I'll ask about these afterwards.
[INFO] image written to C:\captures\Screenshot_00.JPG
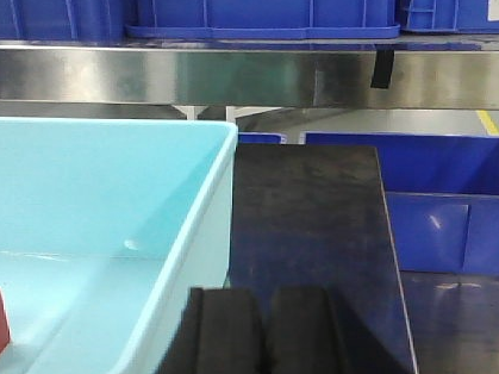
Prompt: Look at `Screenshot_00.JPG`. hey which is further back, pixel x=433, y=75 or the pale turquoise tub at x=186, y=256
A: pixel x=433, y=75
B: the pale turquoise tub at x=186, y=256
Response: A

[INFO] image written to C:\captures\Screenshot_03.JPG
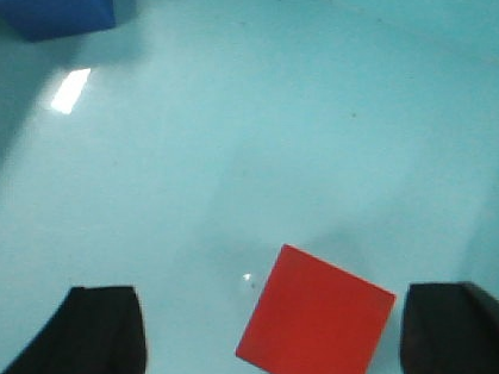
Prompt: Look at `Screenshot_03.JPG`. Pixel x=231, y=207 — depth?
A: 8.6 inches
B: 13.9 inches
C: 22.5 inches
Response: A

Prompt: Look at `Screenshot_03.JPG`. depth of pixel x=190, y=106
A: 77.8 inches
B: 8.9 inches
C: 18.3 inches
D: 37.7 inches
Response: B

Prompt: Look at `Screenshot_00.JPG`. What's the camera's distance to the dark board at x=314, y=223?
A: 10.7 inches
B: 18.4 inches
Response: B

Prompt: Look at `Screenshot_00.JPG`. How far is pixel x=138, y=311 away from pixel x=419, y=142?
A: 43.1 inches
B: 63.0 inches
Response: A

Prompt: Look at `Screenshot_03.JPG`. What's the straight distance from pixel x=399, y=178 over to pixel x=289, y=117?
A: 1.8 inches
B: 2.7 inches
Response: A

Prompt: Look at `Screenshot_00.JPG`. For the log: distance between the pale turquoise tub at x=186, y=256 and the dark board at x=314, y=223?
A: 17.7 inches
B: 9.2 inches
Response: B

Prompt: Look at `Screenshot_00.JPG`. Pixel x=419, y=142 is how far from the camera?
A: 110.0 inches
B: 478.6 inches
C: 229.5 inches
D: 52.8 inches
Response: D

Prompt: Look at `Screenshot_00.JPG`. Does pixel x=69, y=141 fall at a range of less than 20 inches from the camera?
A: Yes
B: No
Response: A

